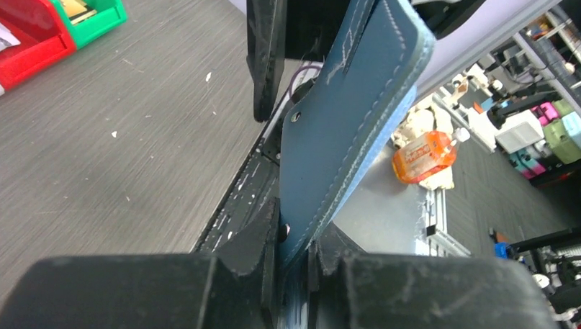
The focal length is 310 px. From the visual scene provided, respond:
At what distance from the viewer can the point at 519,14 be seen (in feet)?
2.151

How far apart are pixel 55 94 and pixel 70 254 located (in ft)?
0.770

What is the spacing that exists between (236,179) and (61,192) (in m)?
0.256

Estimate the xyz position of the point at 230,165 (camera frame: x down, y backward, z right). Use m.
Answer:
(0.001, -0.566, -0.109)

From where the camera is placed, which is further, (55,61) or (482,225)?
(482,225)

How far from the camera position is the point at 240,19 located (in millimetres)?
798

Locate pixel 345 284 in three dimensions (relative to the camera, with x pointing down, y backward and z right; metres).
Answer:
(0.016, -0.040, 0.007)

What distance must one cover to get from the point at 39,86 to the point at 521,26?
0.912 meters

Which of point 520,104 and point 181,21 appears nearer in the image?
point 181,21

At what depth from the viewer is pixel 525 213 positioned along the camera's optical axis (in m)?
3.865

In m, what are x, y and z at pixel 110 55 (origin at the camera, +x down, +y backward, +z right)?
(-0.186, -0.531, -0.307)

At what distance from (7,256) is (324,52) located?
15.76 inches

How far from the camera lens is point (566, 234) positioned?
9.551ft

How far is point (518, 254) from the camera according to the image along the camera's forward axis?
9.855 ft

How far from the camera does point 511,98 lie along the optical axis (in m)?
1.266

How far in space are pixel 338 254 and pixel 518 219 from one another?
451.9cm

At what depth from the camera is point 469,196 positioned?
315.0 centimetres

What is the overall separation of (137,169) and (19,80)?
0.180 meters

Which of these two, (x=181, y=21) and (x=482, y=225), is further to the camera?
(x=482, y=225)

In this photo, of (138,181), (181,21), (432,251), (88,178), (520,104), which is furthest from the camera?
(520,104)

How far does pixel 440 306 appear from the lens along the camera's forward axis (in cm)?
3.1

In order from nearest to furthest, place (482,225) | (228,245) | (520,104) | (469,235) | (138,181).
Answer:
(228,245)
(138,181)
(520,104)
(469,235)
(482,225)

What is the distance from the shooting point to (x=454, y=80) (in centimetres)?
125.7
